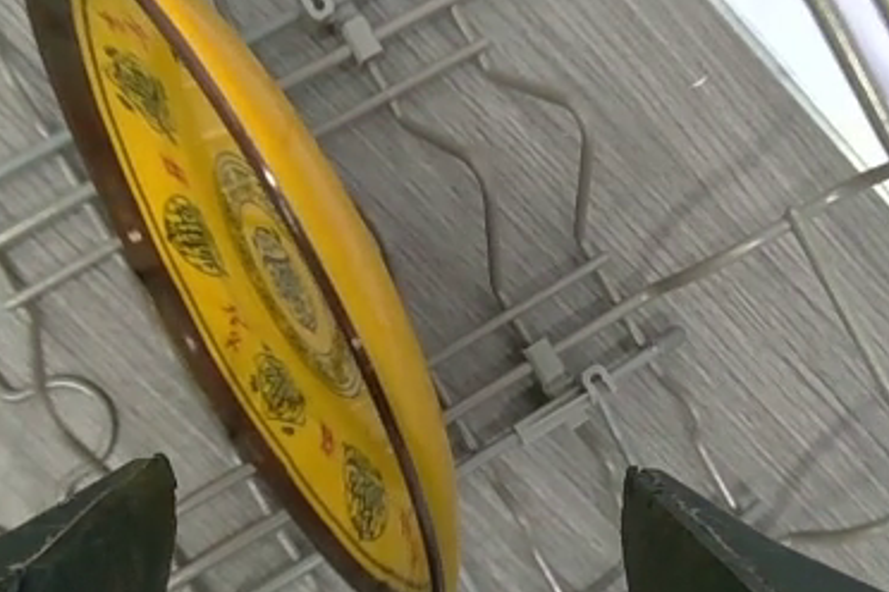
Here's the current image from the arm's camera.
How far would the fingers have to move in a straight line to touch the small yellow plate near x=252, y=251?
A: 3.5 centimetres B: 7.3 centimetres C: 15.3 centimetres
B
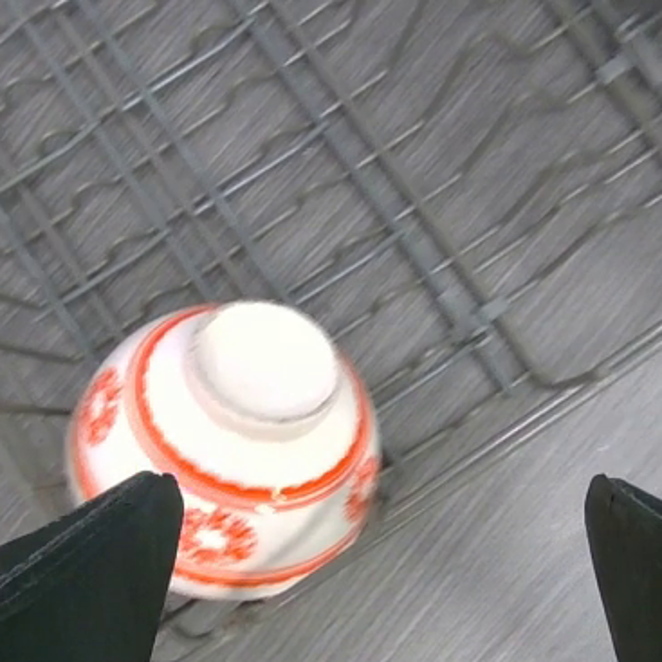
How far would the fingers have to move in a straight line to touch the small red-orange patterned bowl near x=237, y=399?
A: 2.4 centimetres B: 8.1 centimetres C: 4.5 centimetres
B
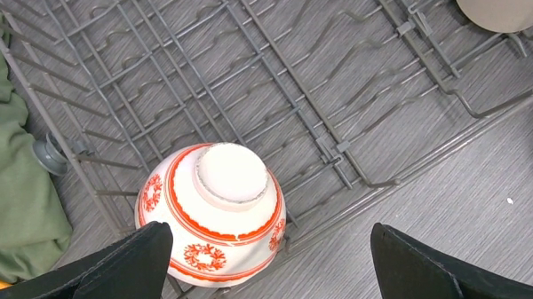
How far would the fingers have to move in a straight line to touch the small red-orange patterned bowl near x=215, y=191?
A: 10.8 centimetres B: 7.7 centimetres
B
